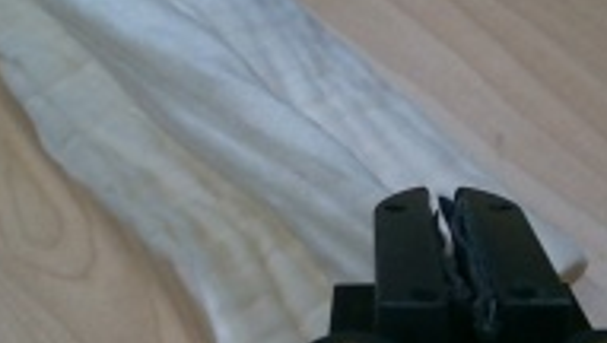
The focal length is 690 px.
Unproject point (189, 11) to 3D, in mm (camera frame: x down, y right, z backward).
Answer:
(-46, -32, -206)

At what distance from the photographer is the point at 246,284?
0.527 feet

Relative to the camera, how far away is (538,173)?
171 mm

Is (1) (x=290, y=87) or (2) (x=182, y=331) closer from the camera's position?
(2) (x=182, y=331)

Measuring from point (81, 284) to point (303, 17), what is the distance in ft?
0.32

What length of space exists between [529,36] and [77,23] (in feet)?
0.43

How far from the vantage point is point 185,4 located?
0.21 metres

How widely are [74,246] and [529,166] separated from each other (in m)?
0.12

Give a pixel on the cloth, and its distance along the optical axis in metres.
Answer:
[157, 55], 0.194 metres

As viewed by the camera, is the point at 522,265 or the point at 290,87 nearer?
the point at 522,265

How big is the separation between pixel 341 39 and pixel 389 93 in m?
0.03

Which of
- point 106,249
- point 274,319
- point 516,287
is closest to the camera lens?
point 516,287

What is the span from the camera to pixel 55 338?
6.47 inches

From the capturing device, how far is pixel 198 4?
0.682ft

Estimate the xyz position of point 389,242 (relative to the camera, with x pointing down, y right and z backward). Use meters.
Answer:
(0.009, 0.011, -0.088)

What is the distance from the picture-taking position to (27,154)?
19.7cm

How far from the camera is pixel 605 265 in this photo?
0.505ft

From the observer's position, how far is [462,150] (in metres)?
0.18
